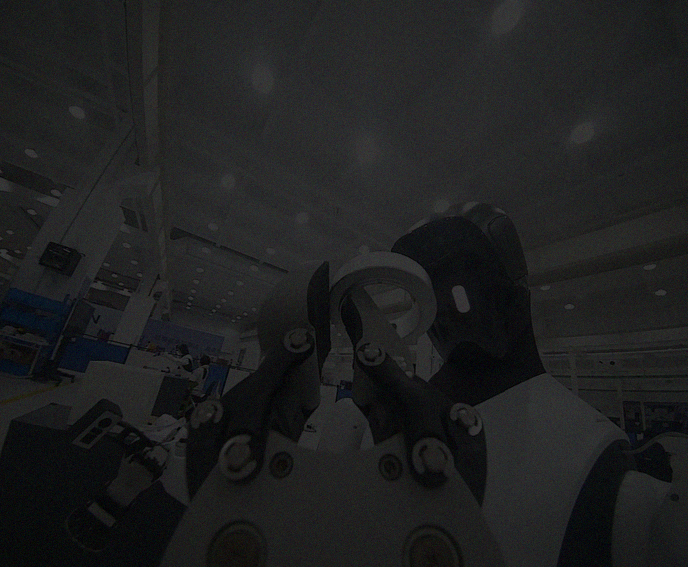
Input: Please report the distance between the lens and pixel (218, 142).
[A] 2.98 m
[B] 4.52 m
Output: B
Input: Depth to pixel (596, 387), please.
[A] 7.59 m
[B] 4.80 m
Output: B
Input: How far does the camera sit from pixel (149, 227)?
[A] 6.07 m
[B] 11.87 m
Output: A
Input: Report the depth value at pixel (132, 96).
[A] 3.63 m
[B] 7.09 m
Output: A
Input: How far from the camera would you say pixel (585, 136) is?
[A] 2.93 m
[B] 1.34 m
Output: A
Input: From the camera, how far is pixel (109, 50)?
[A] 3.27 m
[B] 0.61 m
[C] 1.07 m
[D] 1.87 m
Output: A
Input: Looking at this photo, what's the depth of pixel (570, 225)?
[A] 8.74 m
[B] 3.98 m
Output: B
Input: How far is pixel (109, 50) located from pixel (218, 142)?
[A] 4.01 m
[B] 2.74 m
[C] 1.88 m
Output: C
